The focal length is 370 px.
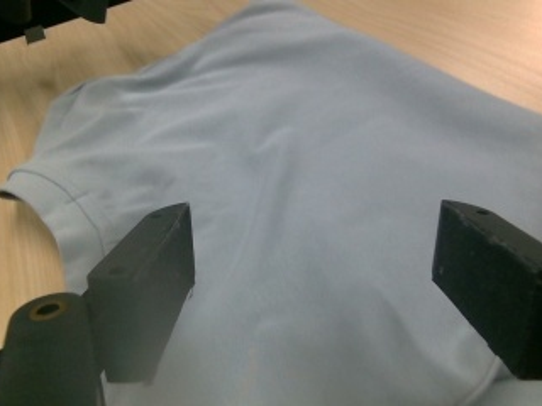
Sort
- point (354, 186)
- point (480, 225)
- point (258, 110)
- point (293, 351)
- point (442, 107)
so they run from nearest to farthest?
point (480, 225) → point (293, 351) → point (354, 186) → point (442, 107) → point (258, 110)

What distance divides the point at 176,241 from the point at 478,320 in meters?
0.07

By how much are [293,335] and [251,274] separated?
0.04 m

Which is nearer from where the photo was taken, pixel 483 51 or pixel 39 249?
pixel 39 249

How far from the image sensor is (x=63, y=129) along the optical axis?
0.26 m

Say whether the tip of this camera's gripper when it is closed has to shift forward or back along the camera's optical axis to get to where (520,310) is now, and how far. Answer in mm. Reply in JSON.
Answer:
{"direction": "back", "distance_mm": 42}

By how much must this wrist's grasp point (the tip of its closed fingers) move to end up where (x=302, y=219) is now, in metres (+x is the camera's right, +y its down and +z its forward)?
(0.004, 0.002, 0.079)

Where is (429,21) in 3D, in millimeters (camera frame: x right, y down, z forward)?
(142, -164, 324)

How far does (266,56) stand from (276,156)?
4.95 inches

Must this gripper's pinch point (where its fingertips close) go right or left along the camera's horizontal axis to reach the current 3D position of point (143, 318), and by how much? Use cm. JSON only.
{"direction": "left", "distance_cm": 3.6}

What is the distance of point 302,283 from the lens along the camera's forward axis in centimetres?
16.7

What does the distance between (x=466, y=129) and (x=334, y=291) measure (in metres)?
0.13

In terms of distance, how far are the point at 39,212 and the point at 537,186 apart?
25.5cm

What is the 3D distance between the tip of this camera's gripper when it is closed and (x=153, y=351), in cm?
5.7

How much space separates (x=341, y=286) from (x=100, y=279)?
0.12 metres

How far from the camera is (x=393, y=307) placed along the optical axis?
0.15 metres

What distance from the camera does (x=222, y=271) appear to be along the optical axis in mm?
178

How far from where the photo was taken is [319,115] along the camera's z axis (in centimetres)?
24.8

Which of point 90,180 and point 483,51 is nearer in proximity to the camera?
point 90,180

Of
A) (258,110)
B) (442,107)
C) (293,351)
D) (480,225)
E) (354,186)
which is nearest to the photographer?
(480,225)

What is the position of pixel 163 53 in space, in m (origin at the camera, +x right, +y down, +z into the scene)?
(-0.104, -0.145, 0.357)

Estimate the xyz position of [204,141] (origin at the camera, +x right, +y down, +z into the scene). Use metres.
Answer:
(-0.045, -0.042, 0.249)

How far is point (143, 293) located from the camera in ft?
0.23

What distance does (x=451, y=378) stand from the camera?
13.1 centimetres

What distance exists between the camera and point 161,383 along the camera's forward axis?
0.15 m

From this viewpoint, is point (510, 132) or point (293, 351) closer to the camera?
point (293, 351)

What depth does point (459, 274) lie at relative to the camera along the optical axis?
0.09 meters
